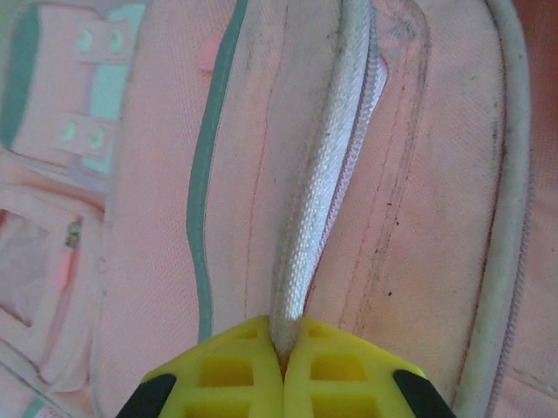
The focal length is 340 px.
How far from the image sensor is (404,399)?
0.055 metres

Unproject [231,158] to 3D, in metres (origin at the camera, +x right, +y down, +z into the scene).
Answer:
(-0.020, -0.020, 0.141)

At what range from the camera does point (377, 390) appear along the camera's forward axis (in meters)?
0.058

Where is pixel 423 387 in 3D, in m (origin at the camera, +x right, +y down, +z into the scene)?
(0.025, 0.031, 0.058)

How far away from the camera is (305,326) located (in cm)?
8.3

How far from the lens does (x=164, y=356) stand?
164mm

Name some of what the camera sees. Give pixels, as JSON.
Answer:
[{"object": "white woven strap", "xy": [318, 200]}]

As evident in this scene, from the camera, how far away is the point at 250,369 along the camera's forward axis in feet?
0.236

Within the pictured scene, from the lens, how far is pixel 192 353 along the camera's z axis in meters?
0.071

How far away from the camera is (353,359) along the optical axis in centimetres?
7.0

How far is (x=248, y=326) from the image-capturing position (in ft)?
0.277
